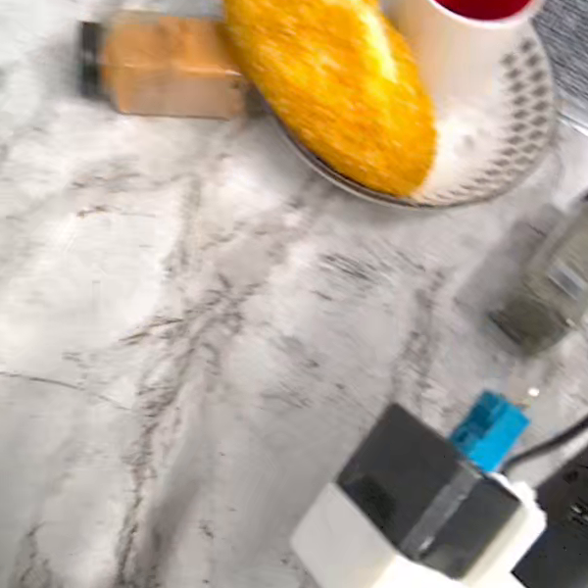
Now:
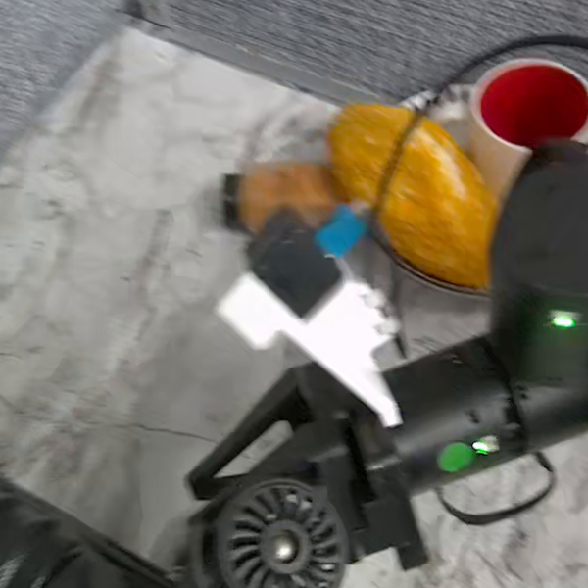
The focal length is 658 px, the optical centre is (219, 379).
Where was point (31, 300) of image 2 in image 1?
out of view
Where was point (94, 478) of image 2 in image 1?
out of view
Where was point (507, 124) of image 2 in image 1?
out of view
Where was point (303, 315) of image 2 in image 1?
moved
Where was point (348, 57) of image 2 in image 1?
out of view
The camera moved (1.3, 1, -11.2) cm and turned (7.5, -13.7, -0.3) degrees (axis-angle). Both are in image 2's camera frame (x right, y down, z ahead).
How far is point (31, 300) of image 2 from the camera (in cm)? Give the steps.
Match in image 1: out of view, so can't triangulate
Estimated depth ≈ 53.1 cm
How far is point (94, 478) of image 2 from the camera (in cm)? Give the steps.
Match in image 1: out of view, so can't triangulate
Estimated depth ≈ 46.5 cm
